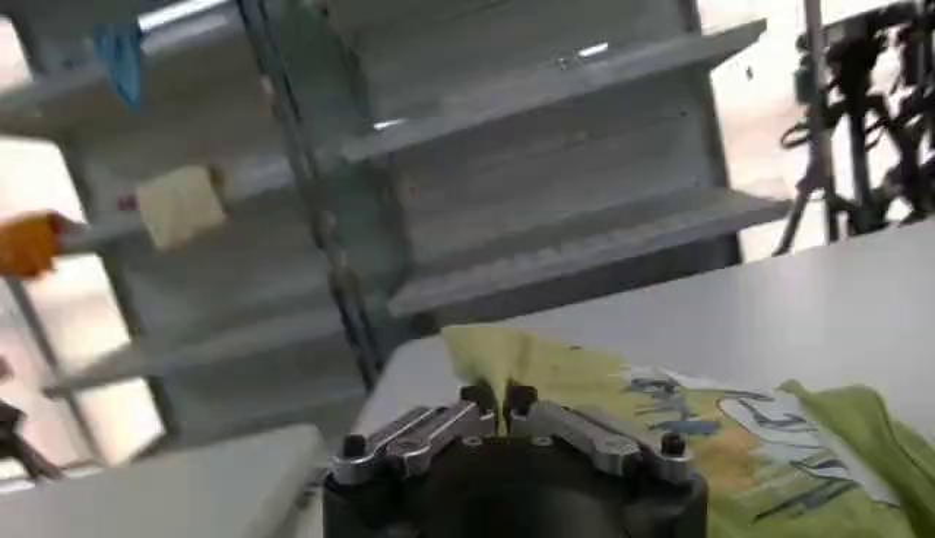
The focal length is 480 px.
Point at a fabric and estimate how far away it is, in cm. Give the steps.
Pixel: (180, 206)
Endpoints: (167, 174), (192, 239)
Apparent size = √((192 - 167)² + (239 - 174)²) = 70 px
Real size ≈ 15.8 cm
Depth = focal length · real size / apparent size = 480 · 15.8 / 70 = 108.3 cm
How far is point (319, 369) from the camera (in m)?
1.548
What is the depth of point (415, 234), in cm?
144.4
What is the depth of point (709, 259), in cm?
137.7
